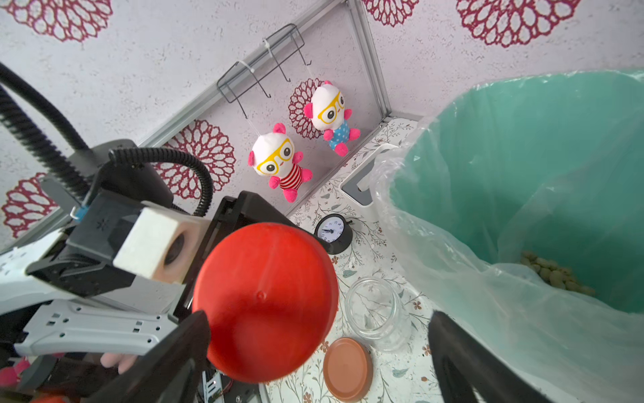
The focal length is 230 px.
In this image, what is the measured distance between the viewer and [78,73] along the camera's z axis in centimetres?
44.0

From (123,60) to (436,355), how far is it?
671 millimetres

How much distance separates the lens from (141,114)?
1.676 ft

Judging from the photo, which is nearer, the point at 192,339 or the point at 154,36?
the point at 192,339

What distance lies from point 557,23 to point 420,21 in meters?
0.26

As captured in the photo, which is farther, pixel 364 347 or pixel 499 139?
pixel 364 347

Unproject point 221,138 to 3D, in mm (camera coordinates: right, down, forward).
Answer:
(-270, -150, 618)

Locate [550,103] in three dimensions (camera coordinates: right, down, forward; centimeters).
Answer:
(24.5, -9.3, 23.7)

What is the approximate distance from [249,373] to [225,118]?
617 mm

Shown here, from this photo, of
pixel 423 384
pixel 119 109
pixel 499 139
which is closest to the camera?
pixel 499 139

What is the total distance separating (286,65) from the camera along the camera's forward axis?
2.031 feet

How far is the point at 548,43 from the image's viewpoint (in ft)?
1.29

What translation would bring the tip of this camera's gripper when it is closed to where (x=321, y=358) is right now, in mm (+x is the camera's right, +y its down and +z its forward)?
(2, 228, 322)

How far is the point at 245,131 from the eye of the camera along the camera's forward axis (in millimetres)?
639

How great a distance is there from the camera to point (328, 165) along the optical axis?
0.81 metres

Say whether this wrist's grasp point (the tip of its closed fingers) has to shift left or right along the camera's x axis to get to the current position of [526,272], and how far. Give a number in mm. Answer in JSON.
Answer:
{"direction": "right", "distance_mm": 127}

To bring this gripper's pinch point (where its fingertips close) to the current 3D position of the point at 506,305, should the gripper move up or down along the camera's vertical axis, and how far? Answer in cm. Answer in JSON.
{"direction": "down", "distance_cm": 1.8}

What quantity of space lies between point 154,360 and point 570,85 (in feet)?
1.19

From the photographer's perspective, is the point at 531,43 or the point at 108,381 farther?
the point at 108,381

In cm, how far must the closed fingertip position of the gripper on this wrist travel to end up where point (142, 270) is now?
8.9

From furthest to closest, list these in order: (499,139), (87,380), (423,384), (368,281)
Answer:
(87,380) > (368,281) > (423,384) > (499,139)

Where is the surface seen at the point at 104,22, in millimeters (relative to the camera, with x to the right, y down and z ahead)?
(-413, -313, 432)

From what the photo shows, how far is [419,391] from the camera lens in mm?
327

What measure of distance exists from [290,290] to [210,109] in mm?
603

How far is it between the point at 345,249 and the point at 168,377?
48.2 centimetres

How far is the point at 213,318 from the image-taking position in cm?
9.2

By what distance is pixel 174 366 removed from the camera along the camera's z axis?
0.242ft
